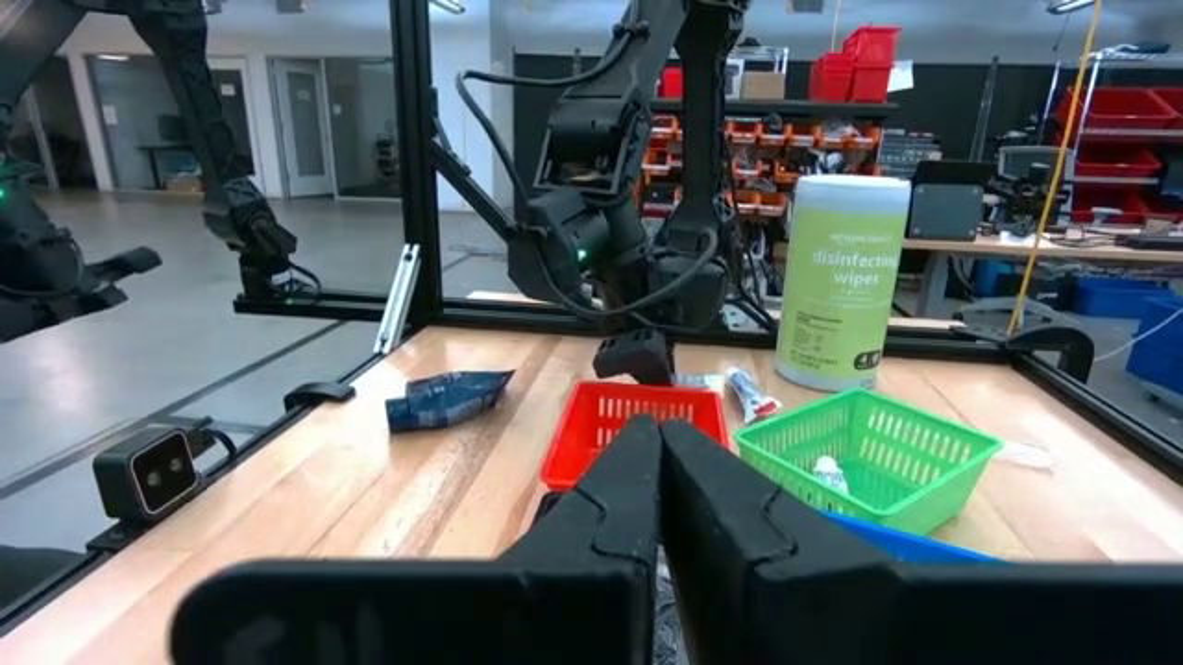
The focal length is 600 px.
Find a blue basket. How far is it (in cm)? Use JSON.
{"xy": [926, 545], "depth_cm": 29.7}
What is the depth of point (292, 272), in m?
0.907
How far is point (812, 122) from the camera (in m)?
2.290
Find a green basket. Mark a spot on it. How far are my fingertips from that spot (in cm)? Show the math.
Where the fingertips would meet: pixel (651, 442), depth ≈ 10.9 cm
Green basket: pixel (914, 459), depth ≈ 45.3 cm
Ahead = object depth - fingertip depth = 45.3 - 10.9 = 34.4 cm
Right of the fingertips ≈ 23.4 cm
Down from the fingertips ≈ 7.2 cm
Straight-line distance = sqrt(ahead^2 + right^2 + down^2) = sqrt(34.4^2 + 23.4^2 + 7.2^2) = 42.2 cm
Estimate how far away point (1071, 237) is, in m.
2.355
